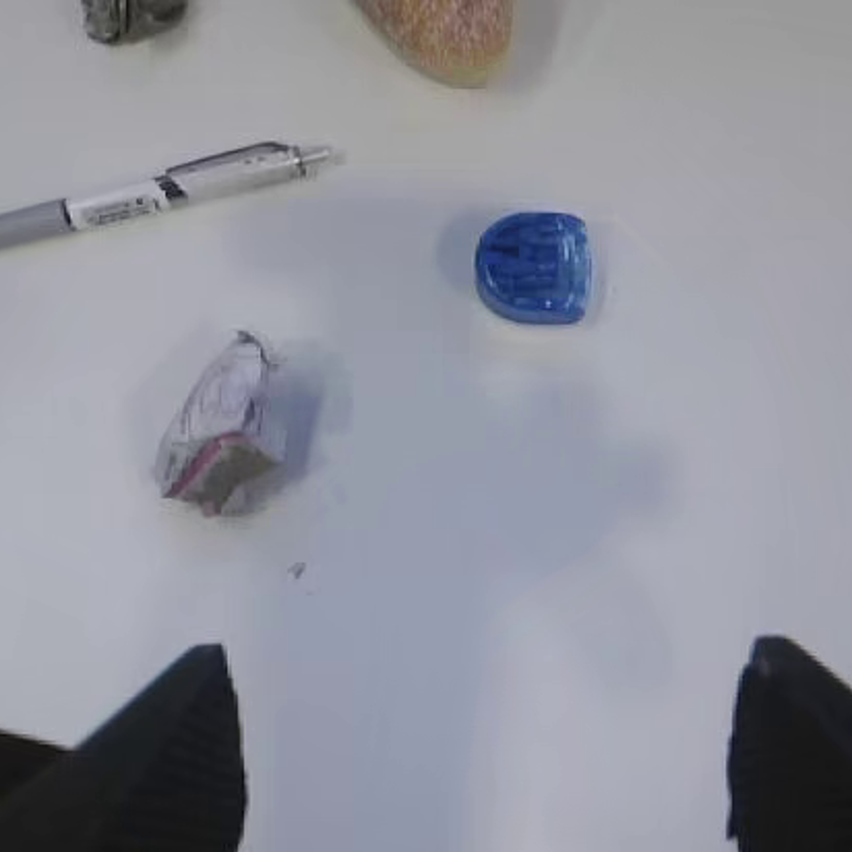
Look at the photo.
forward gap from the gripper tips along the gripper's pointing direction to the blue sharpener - 23.9 centimetres
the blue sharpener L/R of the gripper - right
